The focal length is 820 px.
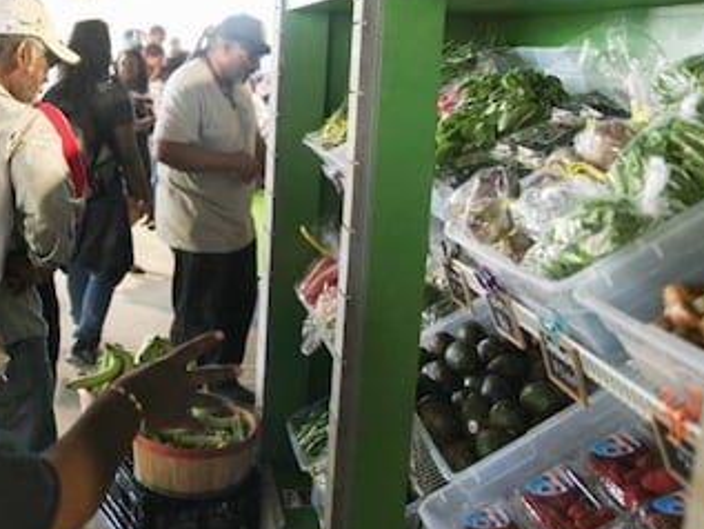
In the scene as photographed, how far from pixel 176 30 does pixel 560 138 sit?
1297cm

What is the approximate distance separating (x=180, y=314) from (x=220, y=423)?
3.01ft

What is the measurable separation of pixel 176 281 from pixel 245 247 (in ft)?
1.26

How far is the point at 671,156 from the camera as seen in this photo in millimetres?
1203

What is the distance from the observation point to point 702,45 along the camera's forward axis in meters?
1.88

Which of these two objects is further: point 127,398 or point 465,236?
point 465,236

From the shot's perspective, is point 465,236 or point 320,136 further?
point 320,136

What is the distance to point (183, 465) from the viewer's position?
274 cm

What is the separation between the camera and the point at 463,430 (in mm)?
2041

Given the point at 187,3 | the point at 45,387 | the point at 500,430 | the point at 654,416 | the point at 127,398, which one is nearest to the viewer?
the point at 654,416

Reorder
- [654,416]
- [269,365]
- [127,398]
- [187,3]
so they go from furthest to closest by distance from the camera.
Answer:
[187,3], [269,365], [127,398], [654,416]

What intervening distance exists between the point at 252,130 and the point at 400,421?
86.0 inches

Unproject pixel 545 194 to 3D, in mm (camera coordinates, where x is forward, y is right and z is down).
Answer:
(1391, 307, -115)

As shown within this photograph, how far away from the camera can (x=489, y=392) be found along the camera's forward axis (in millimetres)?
2028

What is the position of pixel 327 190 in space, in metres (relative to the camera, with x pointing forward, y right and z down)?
(3.17, -0.10, -0.29)

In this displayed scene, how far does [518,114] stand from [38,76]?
133cm

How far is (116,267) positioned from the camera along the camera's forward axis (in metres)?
4.28

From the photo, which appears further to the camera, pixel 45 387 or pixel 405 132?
pixel 45 387

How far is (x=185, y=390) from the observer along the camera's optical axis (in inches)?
54.5

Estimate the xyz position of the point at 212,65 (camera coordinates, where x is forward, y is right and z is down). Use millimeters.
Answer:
(3537, -614, -875)

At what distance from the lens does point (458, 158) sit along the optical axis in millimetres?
1911

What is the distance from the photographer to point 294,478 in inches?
124

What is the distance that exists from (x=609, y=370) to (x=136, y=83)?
21.4 ft
